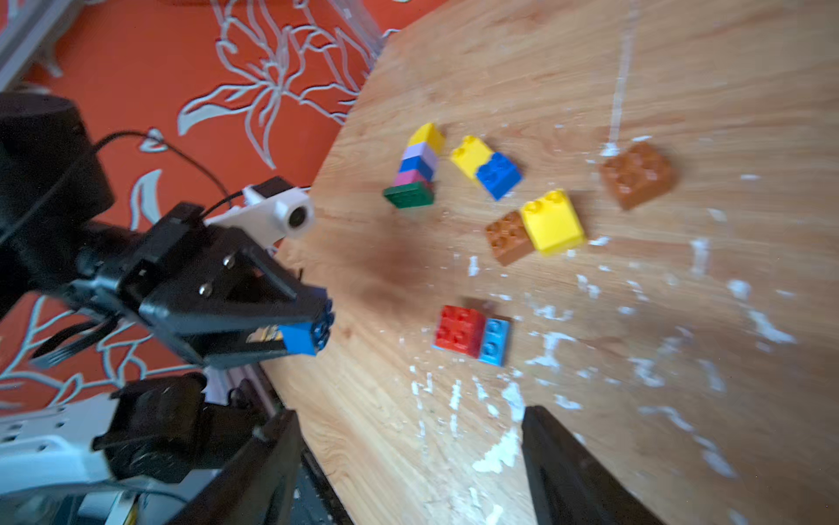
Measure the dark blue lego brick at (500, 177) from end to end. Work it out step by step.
True size ≈ 3.3 cm
Edges: (487, 163), (511, 189)
Apparent size = √((511 − 487)² + (189 − 163)²) = 35 px
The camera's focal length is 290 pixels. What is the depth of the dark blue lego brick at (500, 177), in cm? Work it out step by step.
Depth = focal length × true size / apparent size = 290 × 3.3 / 35 = 27.3 cm
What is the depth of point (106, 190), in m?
0.201
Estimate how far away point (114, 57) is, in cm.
50.8
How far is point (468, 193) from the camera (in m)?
0.322
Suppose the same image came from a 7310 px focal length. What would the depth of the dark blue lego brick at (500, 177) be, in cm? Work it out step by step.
Depth = focal length × true size / apparent size = 7310 × 3.3 / 35 = 689.2 cm
